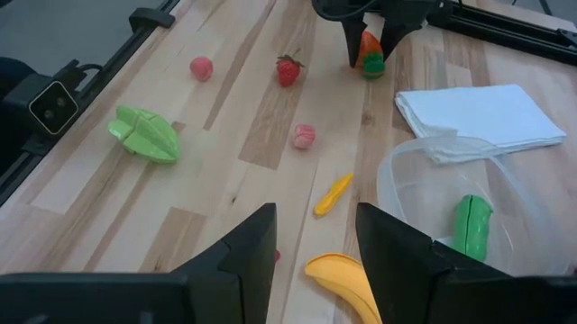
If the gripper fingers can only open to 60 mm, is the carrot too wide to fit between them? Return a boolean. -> false
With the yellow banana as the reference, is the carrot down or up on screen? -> up
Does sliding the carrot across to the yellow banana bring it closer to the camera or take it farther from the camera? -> closer
